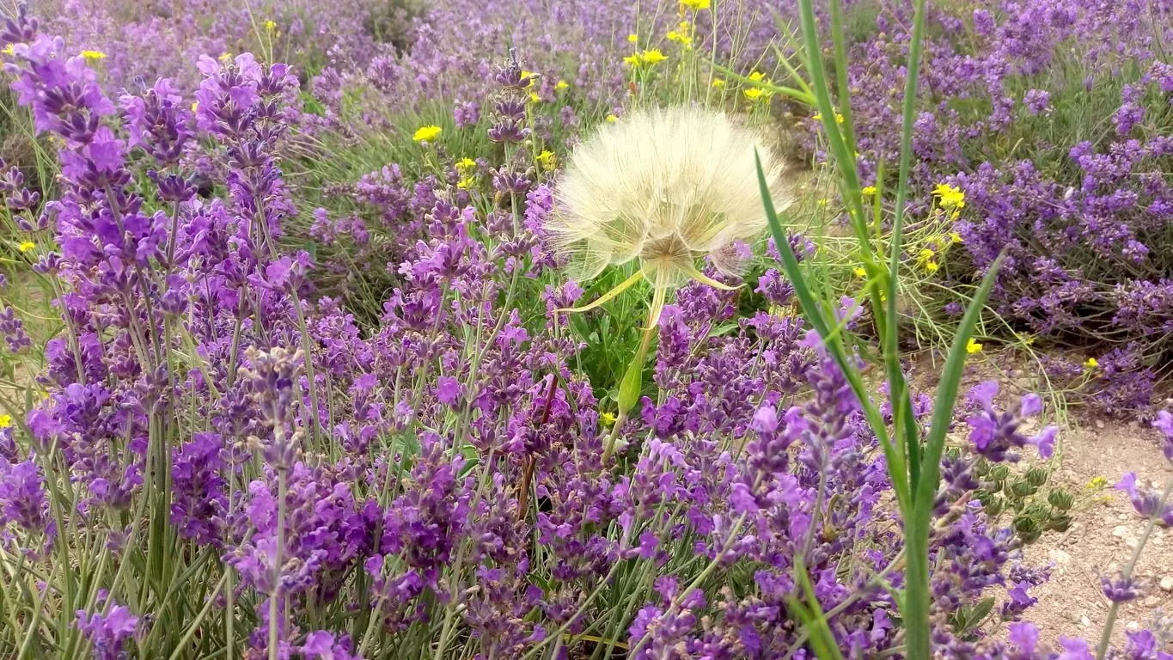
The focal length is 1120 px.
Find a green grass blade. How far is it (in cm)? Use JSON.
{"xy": [835, 345], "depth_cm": 26.0}
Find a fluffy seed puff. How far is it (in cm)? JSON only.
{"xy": [662, 196], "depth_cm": 43.8}
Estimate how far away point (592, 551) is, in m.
0.400
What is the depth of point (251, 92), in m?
0.375
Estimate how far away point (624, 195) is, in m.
0.446
